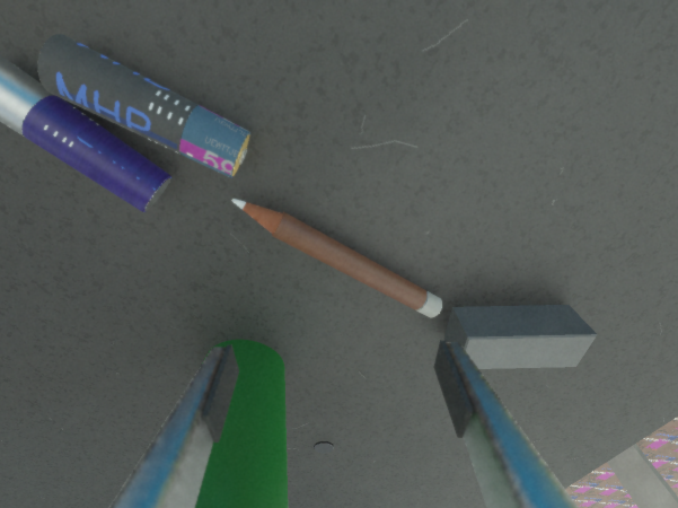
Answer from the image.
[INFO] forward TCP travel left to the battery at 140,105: 0.050 m
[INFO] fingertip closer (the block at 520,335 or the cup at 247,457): the cup
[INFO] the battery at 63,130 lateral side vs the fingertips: left
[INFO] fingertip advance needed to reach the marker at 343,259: 0.059 m
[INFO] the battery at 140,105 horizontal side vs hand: left
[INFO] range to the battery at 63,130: 0.121 m
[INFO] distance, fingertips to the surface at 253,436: 0.079 m
